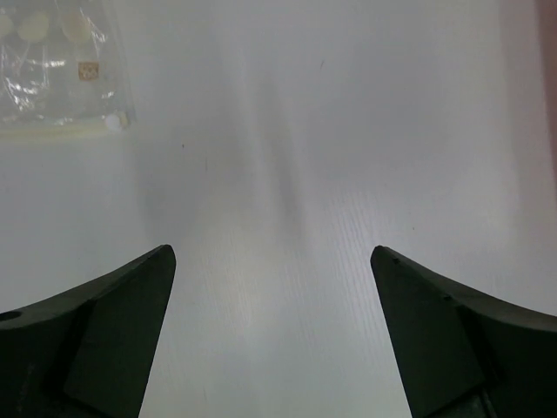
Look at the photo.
Is the point at <201, 172> nearer than 6.3 inches to the camera or not?
no
Determine whether the point at <168, 264> is positioned farther from the camera than the point at <167, 319>.
no
How much distance separates the camera from the point at <353, 201> in inches?
13.5 inches
